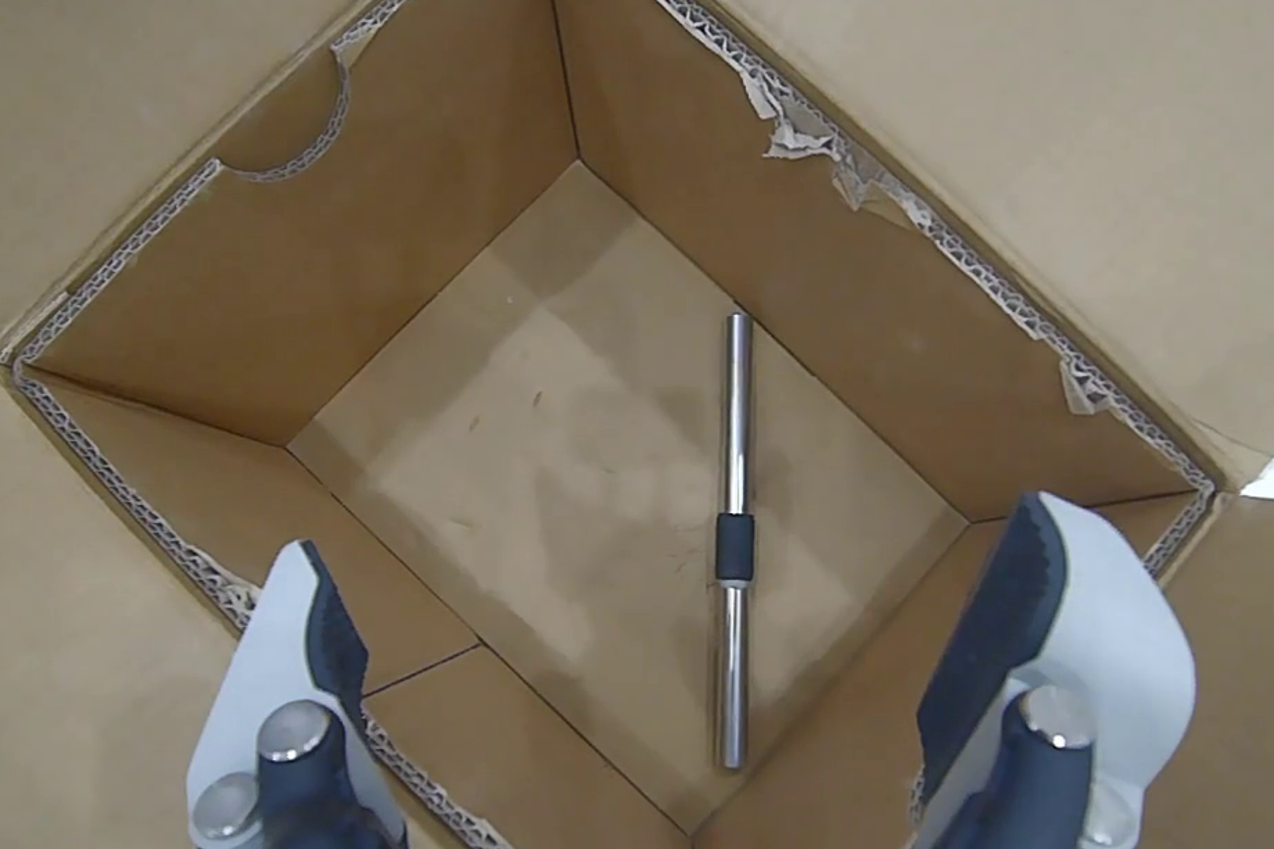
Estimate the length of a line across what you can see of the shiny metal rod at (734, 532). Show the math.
True size ≈ 22.0 cm
Endpoints: (733, 769), (736, 311)
Size in the image = √((736 − 733)² + (769 − 311)²) = 458 px
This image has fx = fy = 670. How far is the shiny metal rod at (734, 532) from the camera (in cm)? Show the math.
Depth = focal length × true size / size in the image = 670 × 22.0 / 458 = 32.2 cm
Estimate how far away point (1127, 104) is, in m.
0.185
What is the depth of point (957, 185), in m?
0.194
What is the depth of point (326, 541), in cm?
27.7
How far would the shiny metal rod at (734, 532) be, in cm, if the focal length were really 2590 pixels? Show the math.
Depth = focal length × true size / size in the image = 2590 × 22.0 / 458 = 124.4 cm
